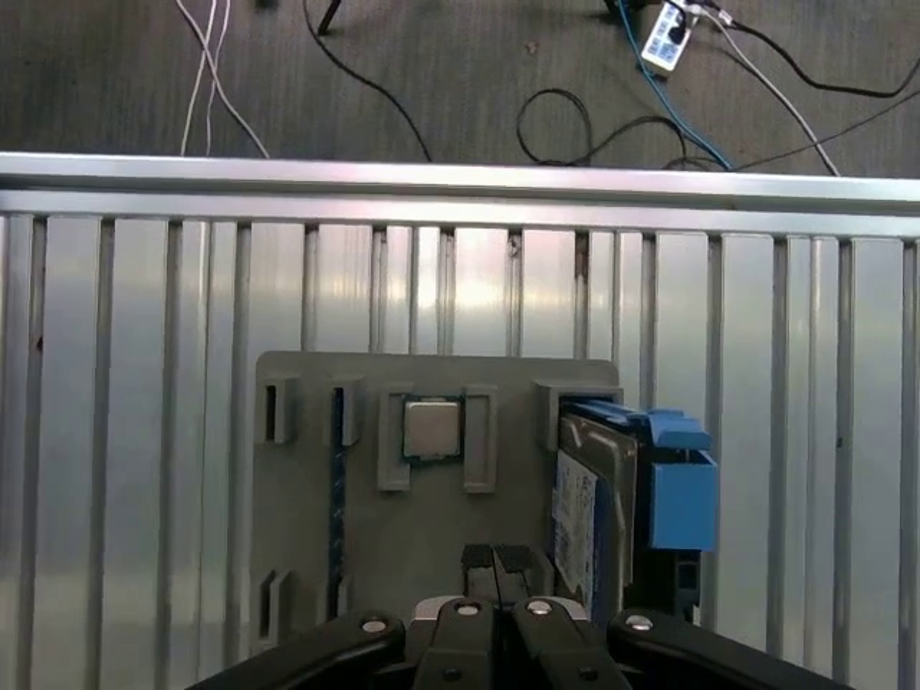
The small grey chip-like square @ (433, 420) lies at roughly 12 inches from the camera.
